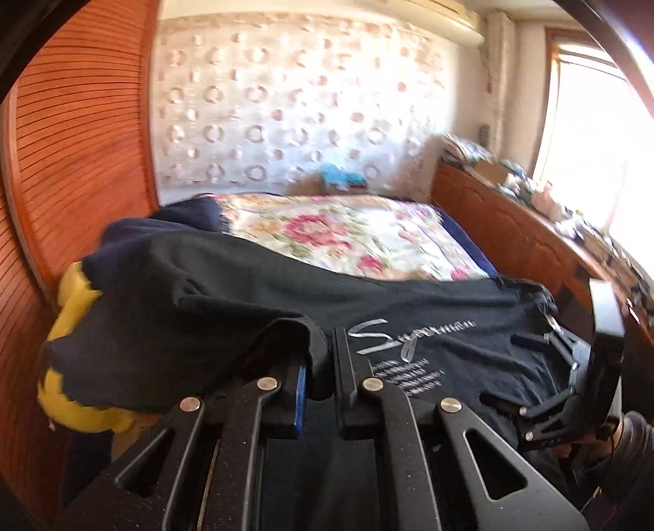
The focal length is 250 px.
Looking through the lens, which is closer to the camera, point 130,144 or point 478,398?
point 478,398

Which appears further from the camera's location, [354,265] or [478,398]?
[354,265]

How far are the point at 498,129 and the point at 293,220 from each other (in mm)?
1821

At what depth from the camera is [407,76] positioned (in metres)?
1.422

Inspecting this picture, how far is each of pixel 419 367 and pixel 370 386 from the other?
0.224 metres

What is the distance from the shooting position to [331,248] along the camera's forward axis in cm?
92.2

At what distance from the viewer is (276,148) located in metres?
1.720

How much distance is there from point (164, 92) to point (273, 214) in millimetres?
1436

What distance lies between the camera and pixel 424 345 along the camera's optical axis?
0.946 feet

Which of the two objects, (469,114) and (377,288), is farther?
(469,114)

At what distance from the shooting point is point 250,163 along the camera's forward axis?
5.772 feet

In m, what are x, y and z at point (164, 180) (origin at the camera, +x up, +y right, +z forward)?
(0.779, -1.288, 1.690)

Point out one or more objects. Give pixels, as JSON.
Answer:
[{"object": "yellow plush toy", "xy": [67, 320]}, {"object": "wooden wardrobe", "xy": [81, 143]}]

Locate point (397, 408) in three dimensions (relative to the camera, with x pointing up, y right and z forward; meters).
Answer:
(-0.038, 0.021, 0.062)

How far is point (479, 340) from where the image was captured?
0.300 metres

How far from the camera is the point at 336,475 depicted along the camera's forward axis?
0.536 feet

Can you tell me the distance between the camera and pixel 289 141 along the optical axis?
5.585ft

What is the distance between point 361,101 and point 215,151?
45.72 inches
